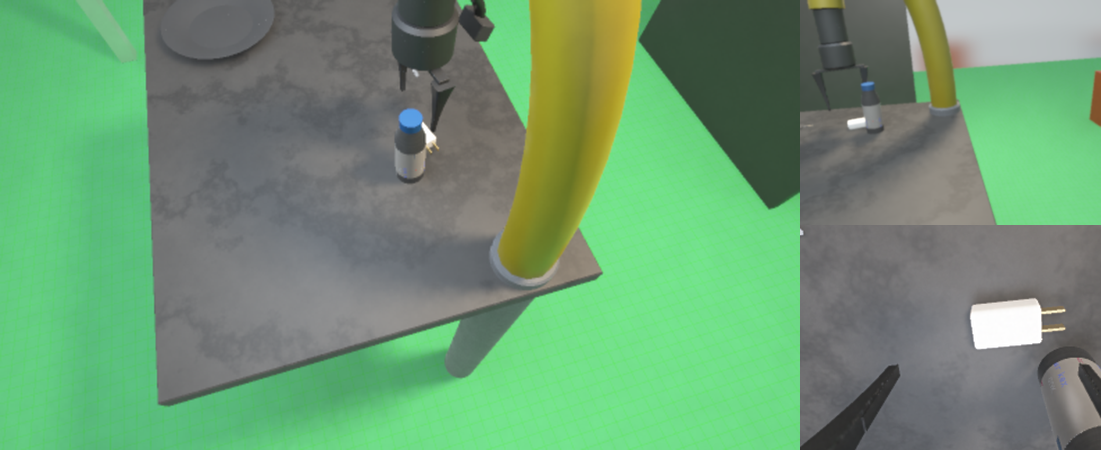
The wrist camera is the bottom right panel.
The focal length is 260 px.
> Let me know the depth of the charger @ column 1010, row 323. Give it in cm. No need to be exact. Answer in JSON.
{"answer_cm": 16}
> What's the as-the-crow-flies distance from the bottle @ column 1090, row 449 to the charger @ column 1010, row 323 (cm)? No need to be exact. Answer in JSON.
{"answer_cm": 8}
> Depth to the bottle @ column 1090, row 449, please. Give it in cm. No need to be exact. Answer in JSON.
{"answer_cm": 11}
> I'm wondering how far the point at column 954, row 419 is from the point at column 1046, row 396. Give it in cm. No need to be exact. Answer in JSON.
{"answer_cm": 9}
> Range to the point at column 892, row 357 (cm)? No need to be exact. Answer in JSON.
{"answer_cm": 20}
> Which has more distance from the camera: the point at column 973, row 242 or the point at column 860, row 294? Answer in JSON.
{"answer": "point at column 860, row 294"}
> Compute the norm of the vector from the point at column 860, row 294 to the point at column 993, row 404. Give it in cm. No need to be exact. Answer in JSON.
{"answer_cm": 13}
